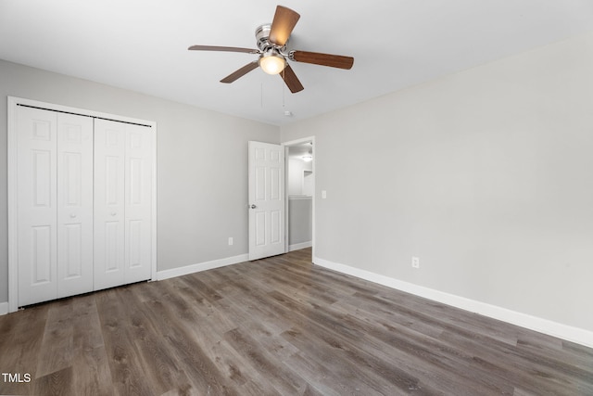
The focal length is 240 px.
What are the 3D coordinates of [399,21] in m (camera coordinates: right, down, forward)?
(0.79, -1.34, 1.83)

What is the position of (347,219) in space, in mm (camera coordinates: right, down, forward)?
(772, 320, 3602)

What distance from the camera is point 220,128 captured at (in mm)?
3896

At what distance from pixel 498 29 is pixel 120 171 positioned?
161 inches

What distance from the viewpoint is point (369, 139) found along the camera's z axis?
333cm

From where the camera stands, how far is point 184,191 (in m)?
3.55

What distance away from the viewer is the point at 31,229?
8.23 ft

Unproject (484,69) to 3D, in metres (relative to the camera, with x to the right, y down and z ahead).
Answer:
(1.86, -1.28, 2.38)

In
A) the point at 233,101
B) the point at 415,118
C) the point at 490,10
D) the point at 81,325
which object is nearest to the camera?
the point at 490,10

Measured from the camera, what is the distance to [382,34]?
6.49ft

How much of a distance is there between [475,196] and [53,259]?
4.53 m

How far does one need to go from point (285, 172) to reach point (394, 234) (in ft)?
7.74

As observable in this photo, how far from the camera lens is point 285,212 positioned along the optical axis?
4.68 metres

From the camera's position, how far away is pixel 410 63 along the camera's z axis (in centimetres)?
240

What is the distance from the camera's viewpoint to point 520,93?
7.20 feet

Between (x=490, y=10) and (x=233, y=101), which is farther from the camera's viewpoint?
(x=233, y=101)

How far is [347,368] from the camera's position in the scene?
1660 mm

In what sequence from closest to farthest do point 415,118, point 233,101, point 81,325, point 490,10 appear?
point 490,10
point 81,325
point 415,118
point 233,101

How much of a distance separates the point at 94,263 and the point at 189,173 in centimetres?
158

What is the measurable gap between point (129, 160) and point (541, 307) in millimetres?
4616

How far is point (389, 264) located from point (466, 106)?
6.55 ft

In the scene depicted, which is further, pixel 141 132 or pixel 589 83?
pixel 141 132

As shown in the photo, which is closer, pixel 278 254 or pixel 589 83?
pixel 589 83
